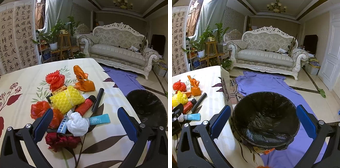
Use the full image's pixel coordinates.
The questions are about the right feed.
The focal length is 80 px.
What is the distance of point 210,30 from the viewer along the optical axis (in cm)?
102.2

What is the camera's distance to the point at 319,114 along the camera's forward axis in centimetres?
86.2

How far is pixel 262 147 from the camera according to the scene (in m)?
0.182

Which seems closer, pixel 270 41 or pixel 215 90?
pixel 215 90

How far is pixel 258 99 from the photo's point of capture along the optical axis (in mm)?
404

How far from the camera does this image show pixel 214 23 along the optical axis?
120.8cm

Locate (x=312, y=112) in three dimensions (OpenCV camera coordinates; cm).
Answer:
(82.3, 42.4, 90.9)

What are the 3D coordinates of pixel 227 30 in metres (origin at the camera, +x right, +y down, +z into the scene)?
(-1.292, -2.315, 2.755)

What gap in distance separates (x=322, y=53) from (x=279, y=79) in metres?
1.972

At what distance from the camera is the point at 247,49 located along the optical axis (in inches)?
70.80

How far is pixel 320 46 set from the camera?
6.361 feet

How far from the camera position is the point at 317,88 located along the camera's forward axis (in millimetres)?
1458

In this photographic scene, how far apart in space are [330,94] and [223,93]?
2.157 meters

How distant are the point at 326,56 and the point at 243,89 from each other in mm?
2523

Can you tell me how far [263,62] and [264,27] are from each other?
1.307 m

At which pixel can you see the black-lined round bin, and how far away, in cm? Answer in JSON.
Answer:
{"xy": [265, 120], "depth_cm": 42.3}

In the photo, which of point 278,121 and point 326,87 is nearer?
point 278,121

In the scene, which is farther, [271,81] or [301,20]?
[301,20]
